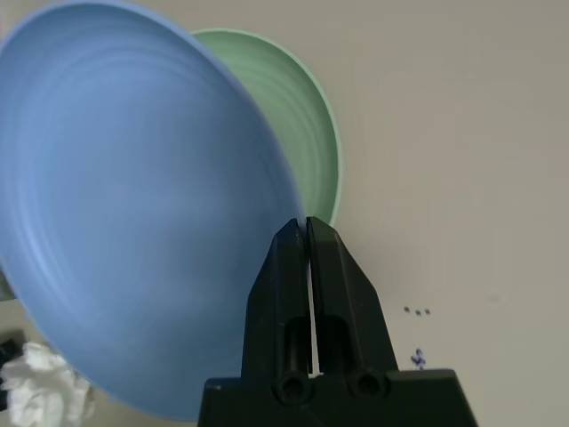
(1) Estimate the camera's range to the spot at pixel 447,83. Round it. Reply in plain English.
Solution: The distance from the camera to the spot at pixel 447,83 is 20 cm.
(2) Find the depth of the spot at pixel 386,350. Round it. Reply in plain English.
Solution: The depth of the spot at pixel 386,350 is 7 cm.
(3) Guess how far the spot at pixel 517,128 is from the lens. Round it. Reply in plain English.
Solution: The camera sees the spot at pixel 517,128 at a depth of 19 cm.
(4) Distance of the spot at pixel 139,396 from the lens? Round it. Reply in plain English.
Solution: The camera is separated from the spot at pixel 139,396 by 16 cm.
(5) what depth is the spot at pixel 409,354 at
Round it. Reply in plain English.
Solution: Seen from the camera, the spot at pixel 409,354 lies at a depth of 19 cm.
